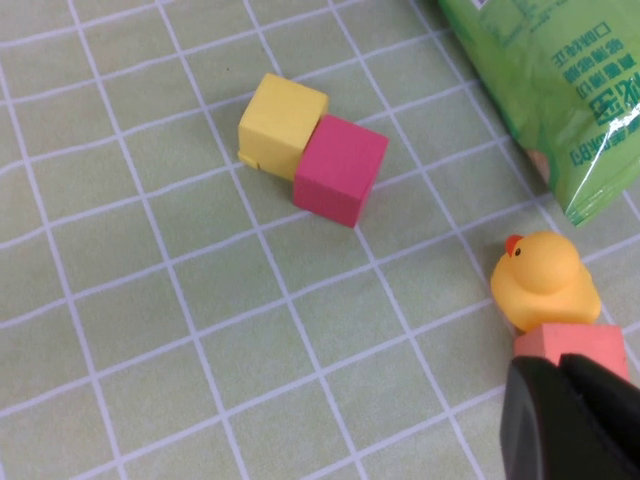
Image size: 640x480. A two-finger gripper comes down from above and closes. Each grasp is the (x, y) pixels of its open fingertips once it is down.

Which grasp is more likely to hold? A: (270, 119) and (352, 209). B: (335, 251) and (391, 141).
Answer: B

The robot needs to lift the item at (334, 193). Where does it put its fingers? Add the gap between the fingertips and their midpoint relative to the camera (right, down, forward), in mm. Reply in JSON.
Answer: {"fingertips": [[279, 214], [339, 114]], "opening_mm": 72, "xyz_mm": [-3, -47, 330]}

